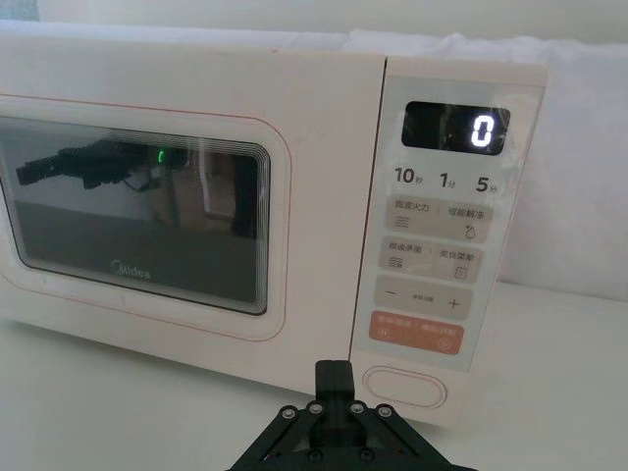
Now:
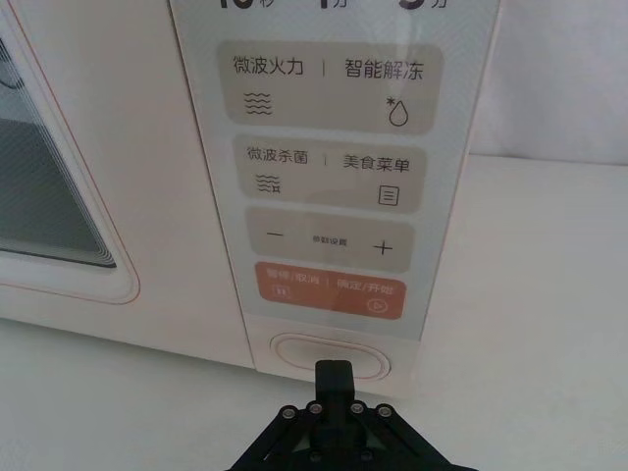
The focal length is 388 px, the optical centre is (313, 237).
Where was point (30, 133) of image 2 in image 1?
[258, 224]
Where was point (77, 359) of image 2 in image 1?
[198, 389]
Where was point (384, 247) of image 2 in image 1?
[454, 303]
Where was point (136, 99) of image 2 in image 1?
[336, 213]
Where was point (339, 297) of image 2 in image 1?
[420, 337]
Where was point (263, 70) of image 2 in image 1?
[409, 207]
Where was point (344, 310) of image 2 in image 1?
[422, 347]
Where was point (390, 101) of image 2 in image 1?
[467, 226]
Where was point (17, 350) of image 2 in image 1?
[151, 379]
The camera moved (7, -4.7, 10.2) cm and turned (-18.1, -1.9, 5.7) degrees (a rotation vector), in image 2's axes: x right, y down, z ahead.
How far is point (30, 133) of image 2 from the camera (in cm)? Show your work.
Same point in image 1: (258, 224)
Lens distortion: small
With the camera's turn undone = (258, 224) rotated by (18.1, 1.9, -5.7) degrees = (261, 102)
Parallax in x = 261 - 30 = 231 px
Pixels from centre = 261 - 313 = -52 px
Depth = (focal length * move right - pixels from centre * move ahead) / parallax = (388 * 7 - (-52) * 10.2) / 231 = (2716 - (-530.4)) / 231 = 3246.4 / 231 = 14.1 cm
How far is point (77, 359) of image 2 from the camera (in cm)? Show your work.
Same point in image 1: (198, 389)
Lens distortion: small
With the camera's turn undone = (198, 389) rotated by (18.1, 1.9, -5.7) degrees = (228, 268)
Parallax in x = 228 - 77 = 151 px
Pixels from centre = 228 - 313 = -85 px
Depth = (focal length * move right - pixels from centre * move ahead) / parallax = (388 * 7 - (-85) * 10.2) / 151 = (2716 - (-867)) / 151 = 3583 / 151 = 23.7 cm
